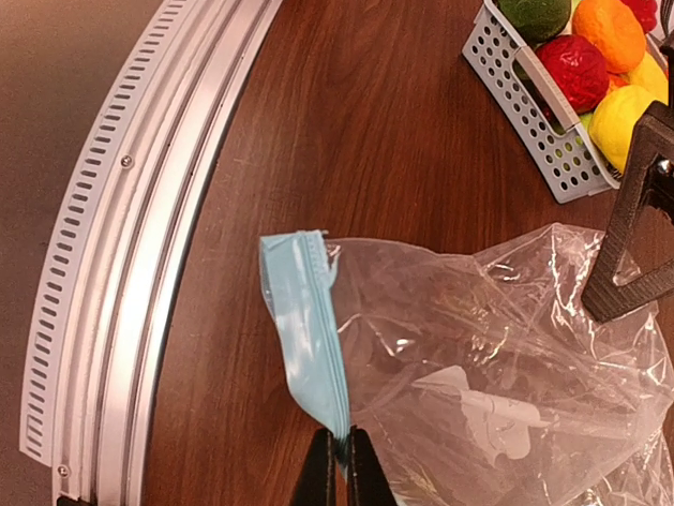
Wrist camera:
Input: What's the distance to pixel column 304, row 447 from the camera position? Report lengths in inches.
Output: Roughly 9.9 in
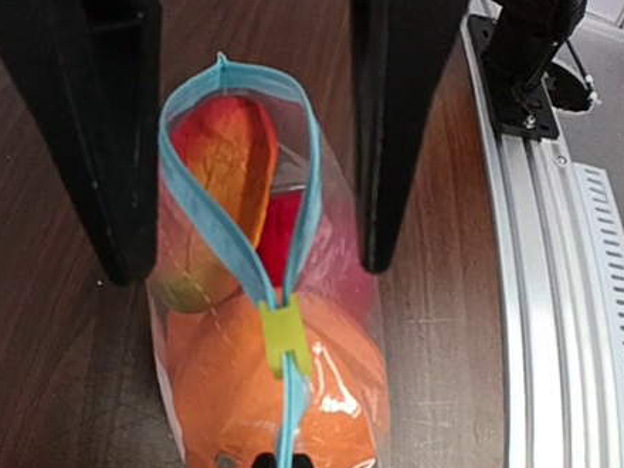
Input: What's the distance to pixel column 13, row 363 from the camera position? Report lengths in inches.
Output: Roughly 10.2 in
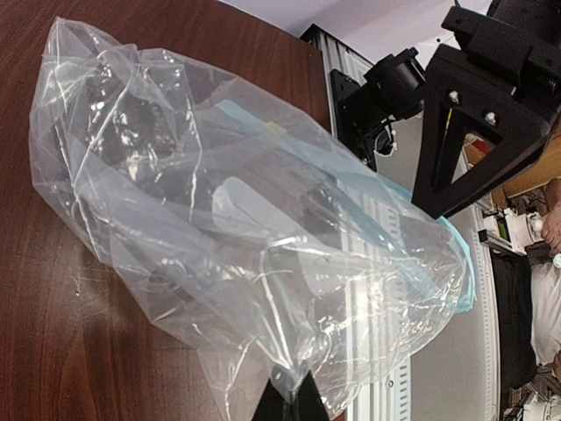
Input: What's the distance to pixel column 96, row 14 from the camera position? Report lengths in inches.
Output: Roughly 9.9 in
